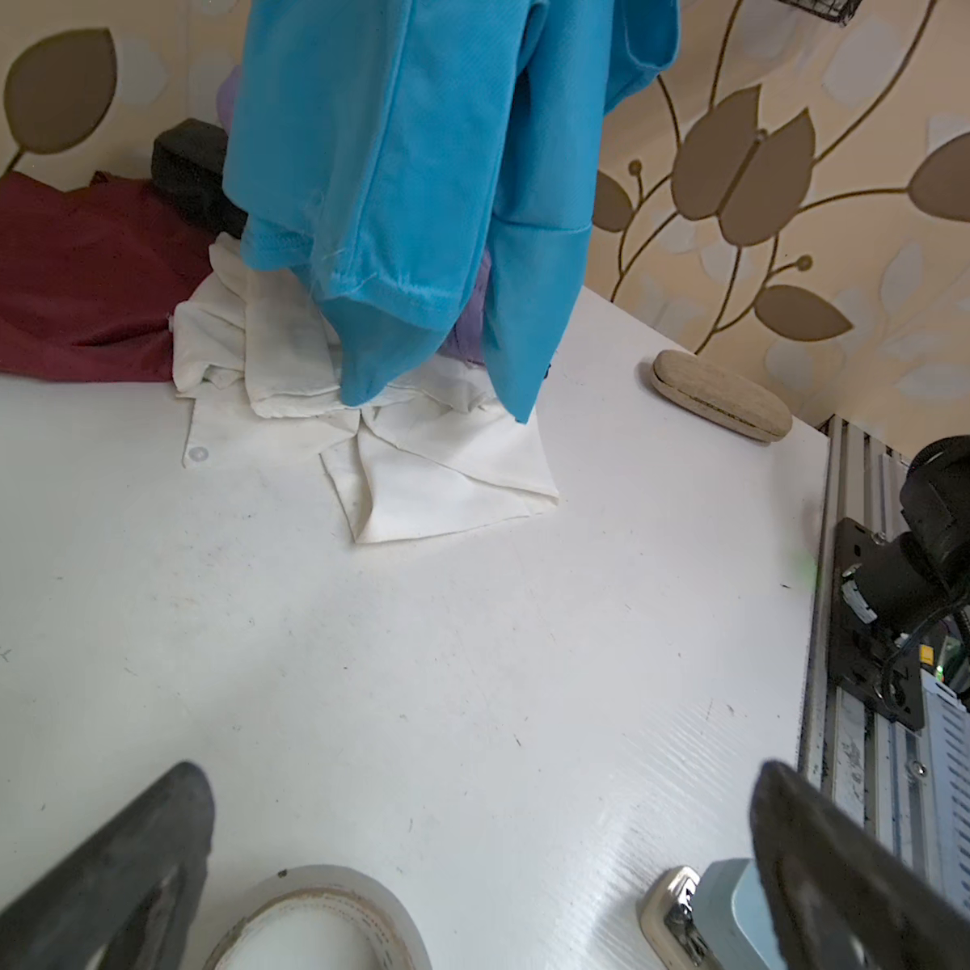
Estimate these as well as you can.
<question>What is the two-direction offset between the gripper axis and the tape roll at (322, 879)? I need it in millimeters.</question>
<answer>It's 59 mm left and 129 mm down.</answer>
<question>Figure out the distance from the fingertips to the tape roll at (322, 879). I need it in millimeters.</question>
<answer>That's about 153 mm.</answer>
